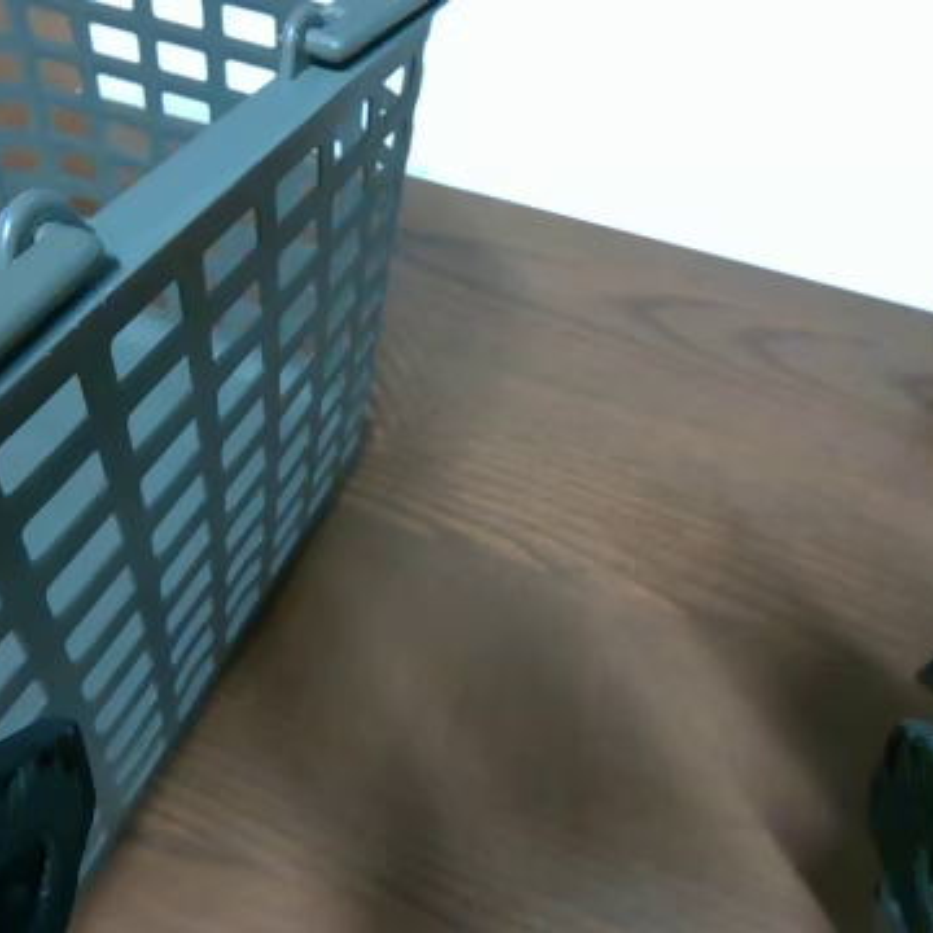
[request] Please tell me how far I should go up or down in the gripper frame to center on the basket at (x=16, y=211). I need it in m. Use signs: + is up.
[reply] +0.051
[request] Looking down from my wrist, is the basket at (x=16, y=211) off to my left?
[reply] Yes.
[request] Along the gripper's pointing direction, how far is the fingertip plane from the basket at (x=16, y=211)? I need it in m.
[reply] 0.065
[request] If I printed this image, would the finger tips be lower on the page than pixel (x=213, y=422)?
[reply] Yes.
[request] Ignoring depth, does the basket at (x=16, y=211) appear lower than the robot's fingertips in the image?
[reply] No.
